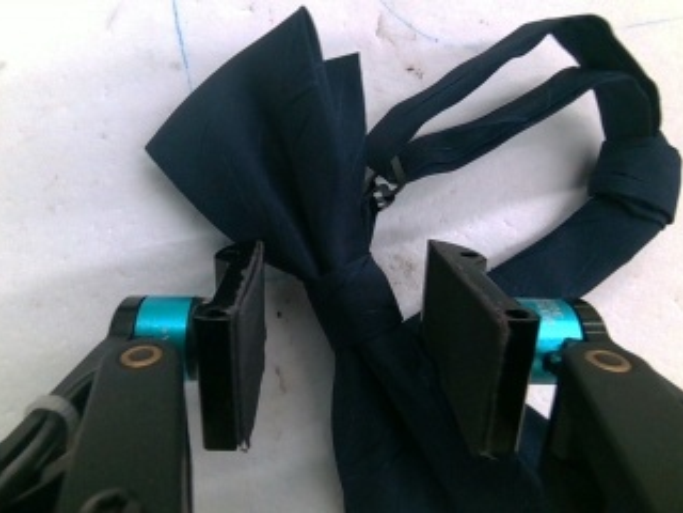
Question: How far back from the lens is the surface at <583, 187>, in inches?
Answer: about 5.4 in

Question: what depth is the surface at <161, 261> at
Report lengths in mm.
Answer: about 110 mm

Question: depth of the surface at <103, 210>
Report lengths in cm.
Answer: about 10.9 cm

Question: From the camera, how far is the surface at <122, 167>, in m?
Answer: about 0.111 m

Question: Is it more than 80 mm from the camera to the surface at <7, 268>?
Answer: yep

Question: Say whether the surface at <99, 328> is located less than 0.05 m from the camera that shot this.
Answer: nope

